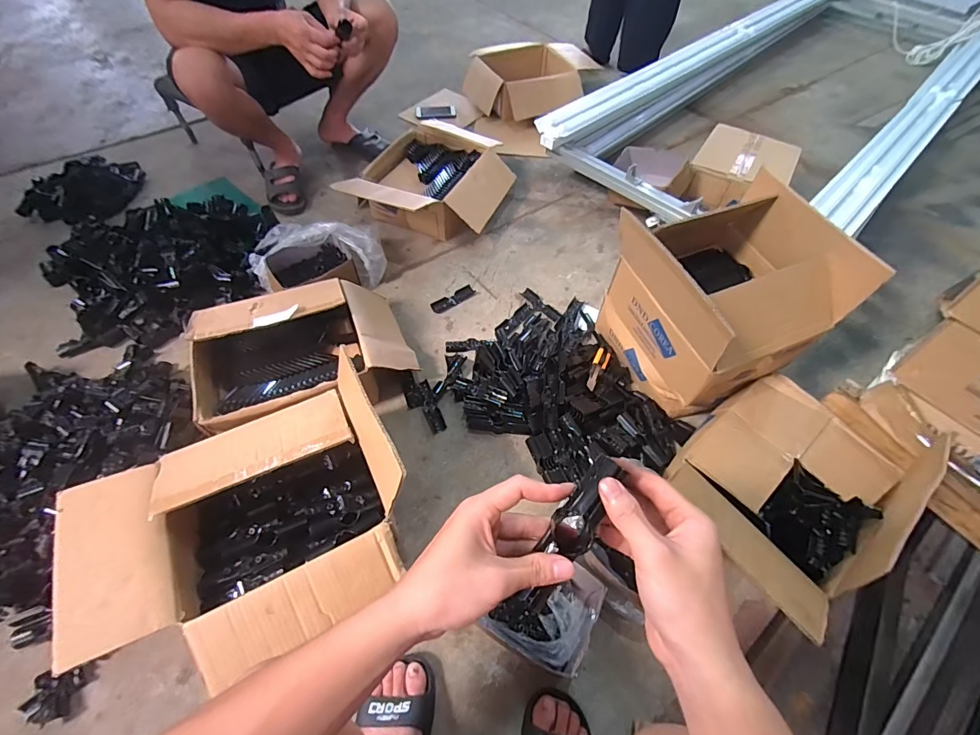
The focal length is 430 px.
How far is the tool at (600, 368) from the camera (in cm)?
95.6
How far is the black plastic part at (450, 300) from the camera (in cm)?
114.4
